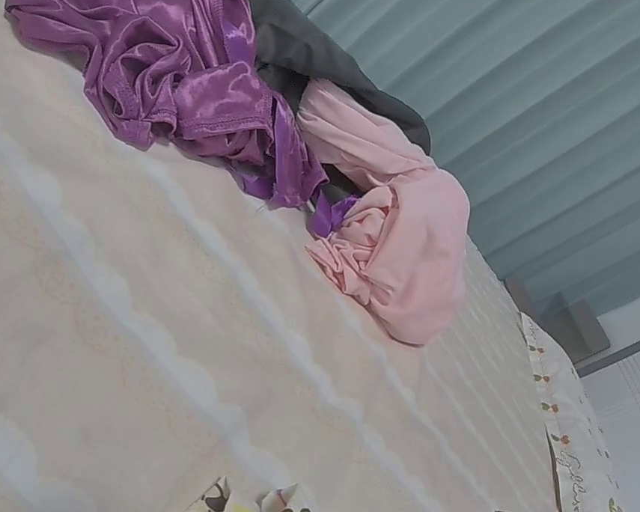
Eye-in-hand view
The camera sees the point at x=479, y=310 at a depth of twenty-nine inches.
Comparing how far the point at x=281, y=82 and the point at x=346, y=325 are from the camera, the farther is the point at x=281, y=82.
The segment joining the point at x=573, y=236 and the point at x=346, y=325 has a length of fifty-eight inches.
In this image, the depth of the point at x=212, y=442 is roughly six inches.
